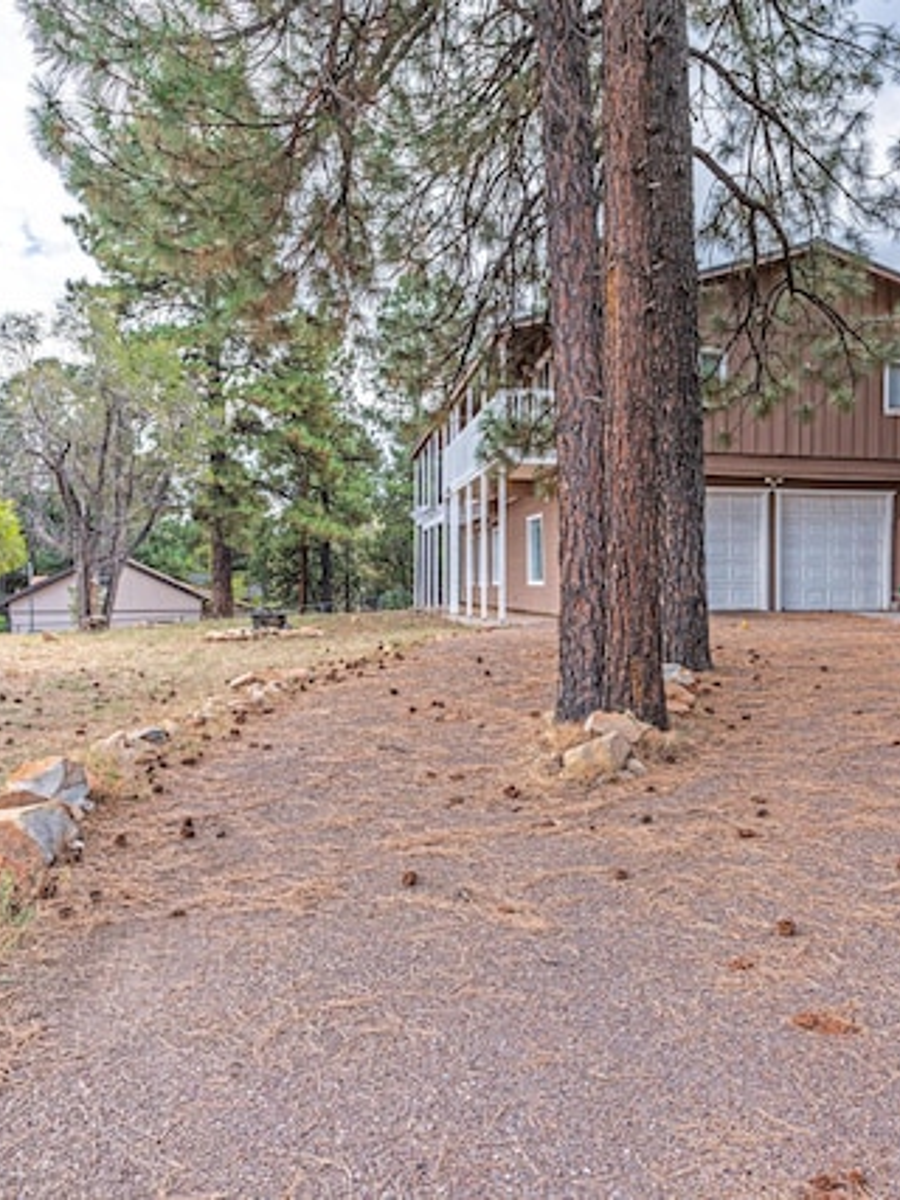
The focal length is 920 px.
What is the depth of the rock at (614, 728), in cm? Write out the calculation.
Endpoints: (586, 719), (653, 733)
Physical size ≈ 32.7 cm
Apparent size = √((653 - 586)² + (733 - 719)²) = 68 px
Depth = focal length × physical size / apparent size = 920 × 32.7 / 68 = 442.4 cm
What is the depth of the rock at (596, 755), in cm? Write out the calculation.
Endpoints: (560, 770), (631, 748)
Physical size ≈ 33.3 cm
Apparent size = √((631 - 560)² + (770 - 748)²) = 74 px
Depth = focal length × physical size / apparent size = 920 × 33.3 / 74 = 414.0 cm
